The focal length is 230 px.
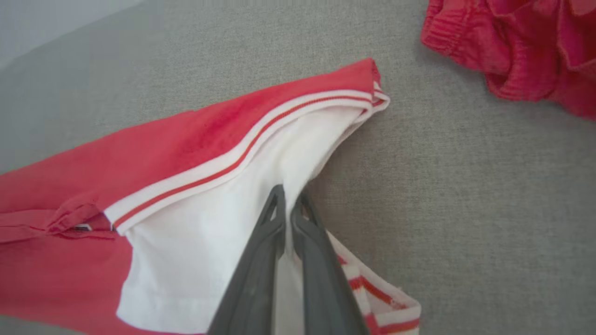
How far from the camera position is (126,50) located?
0.758 ft

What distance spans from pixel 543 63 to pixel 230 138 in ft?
0.536

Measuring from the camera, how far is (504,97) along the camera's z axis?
111 millimetres

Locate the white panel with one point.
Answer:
(223, 223)

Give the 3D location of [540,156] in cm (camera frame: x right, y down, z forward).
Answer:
(12.3, -0.5, 11.0)

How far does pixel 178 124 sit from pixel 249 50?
0.079 meters

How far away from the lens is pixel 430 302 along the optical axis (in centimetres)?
10.6

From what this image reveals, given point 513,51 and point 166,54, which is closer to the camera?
point 513,51

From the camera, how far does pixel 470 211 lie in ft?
0.363

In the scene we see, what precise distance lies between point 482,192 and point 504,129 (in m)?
0.037

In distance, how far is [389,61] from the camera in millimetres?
144

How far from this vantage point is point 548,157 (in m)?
0.109

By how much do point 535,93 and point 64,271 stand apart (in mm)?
317

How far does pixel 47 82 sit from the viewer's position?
0.881 ft

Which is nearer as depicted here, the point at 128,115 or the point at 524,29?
the point at 524,29

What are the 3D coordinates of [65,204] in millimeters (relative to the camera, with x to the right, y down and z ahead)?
(-181, 30, 172)

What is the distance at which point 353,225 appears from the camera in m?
0.122

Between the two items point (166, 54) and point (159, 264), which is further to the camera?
point (166, 54)
